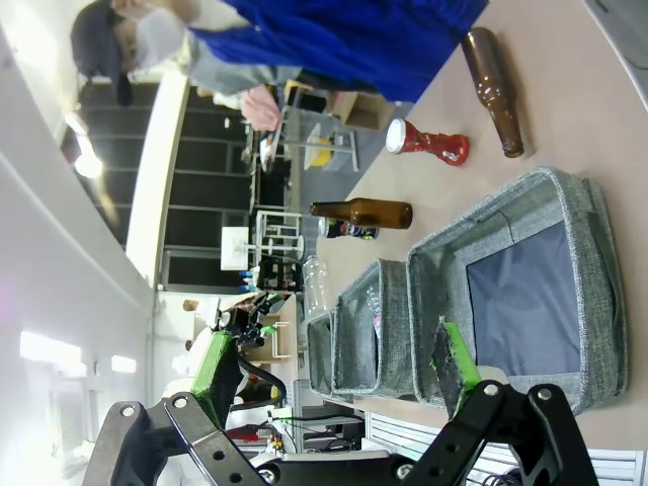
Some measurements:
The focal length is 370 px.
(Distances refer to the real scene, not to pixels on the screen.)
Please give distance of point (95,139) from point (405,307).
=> Straight line: 5.30 m.
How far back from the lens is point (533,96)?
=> Somewhere near 0.37 m.
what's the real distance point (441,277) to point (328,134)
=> Straight line: 2.98 m.
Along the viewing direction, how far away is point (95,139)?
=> 4.34 m, roughly.
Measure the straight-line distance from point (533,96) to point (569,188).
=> approx 0.17 m
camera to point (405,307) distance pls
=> It's 0.56 m away.
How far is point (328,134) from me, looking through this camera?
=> Point (328,134) sits about 3.29 m away.
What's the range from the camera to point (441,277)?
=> Roughly 0.53 m.
